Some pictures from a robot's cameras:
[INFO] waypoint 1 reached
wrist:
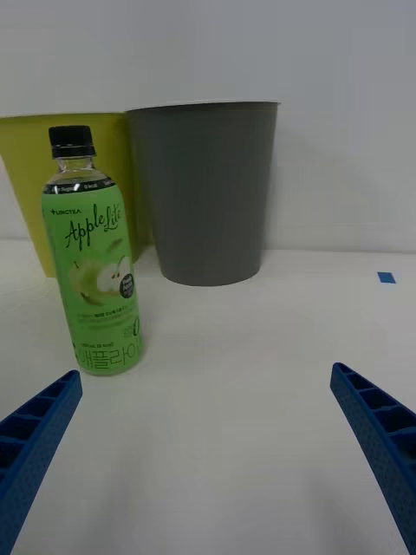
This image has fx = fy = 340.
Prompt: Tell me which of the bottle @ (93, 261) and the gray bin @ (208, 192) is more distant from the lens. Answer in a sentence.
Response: The gray bin is further.

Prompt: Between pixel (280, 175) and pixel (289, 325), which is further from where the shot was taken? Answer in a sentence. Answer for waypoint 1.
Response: It's pixel (280, 175).

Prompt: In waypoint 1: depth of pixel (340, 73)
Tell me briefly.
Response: 48.0 cm.

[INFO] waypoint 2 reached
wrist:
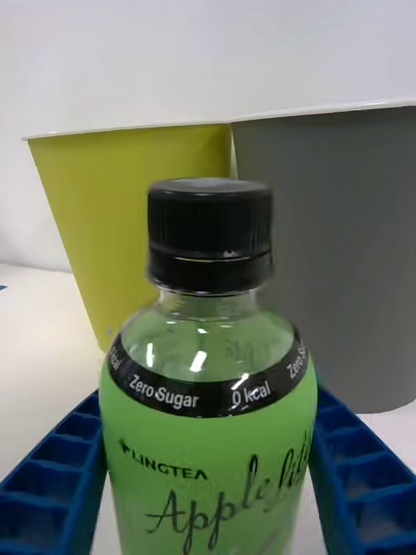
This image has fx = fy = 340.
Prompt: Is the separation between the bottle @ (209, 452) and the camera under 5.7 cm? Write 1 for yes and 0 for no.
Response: 0

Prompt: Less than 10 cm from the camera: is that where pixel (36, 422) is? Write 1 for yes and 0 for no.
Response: 0

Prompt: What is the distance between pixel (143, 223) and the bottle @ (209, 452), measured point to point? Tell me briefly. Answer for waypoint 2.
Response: Looks like 22.5 cm.

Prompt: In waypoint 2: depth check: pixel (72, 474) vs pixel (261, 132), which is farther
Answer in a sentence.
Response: Pixel (261, 132), it's more distant.

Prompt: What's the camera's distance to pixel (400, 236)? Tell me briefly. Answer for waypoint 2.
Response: Approximately 20.5 cm.

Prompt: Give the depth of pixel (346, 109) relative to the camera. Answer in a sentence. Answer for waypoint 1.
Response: It's about 49.7 cm away.

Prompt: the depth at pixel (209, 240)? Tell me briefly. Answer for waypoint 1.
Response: 44.4 cm.

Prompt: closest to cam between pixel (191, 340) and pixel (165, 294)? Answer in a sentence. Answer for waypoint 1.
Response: Pixel (191, 340) is closest.

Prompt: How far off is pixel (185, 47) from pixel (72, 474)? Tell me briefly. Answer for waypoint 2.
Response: Looks like 43.1 cm.

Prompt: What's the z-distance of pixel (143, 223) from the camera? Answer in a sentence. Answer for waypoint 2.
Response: The camera is 28.5 cm from pixel (143, 223).

